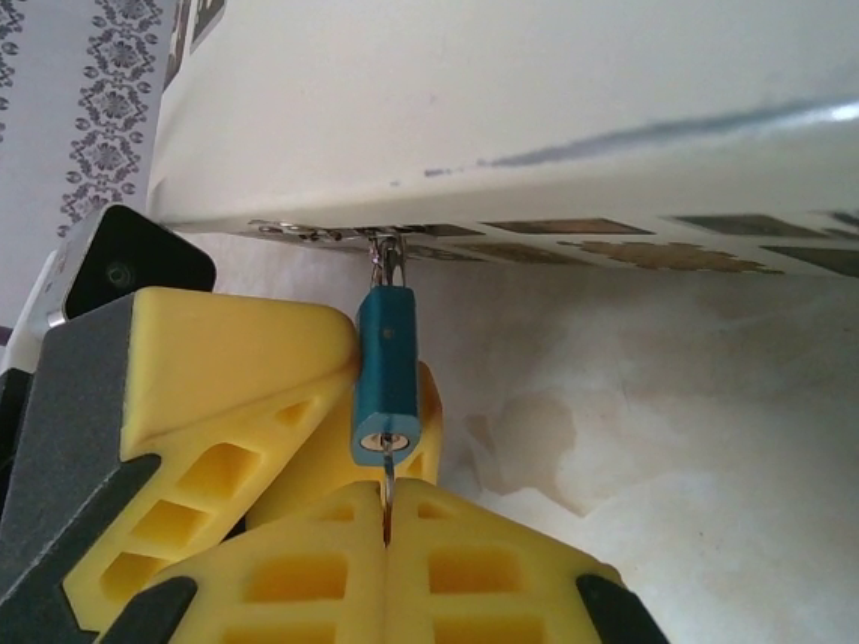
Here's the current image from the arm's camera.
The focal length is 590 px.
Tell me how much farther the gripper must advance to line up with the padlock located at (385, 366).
Approximately 1.2cm.
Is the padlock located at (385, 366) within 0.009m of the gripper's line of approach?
No.
